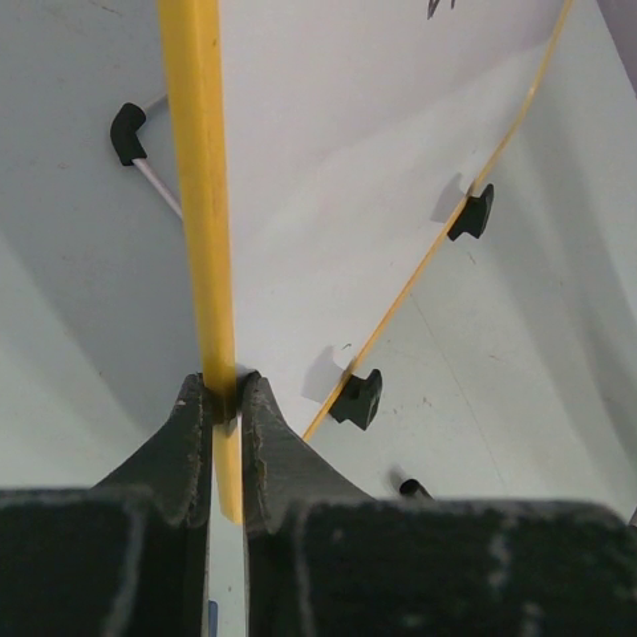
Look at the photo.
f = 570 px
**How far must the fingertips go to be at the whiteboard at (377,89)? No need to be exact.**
82 millimetres

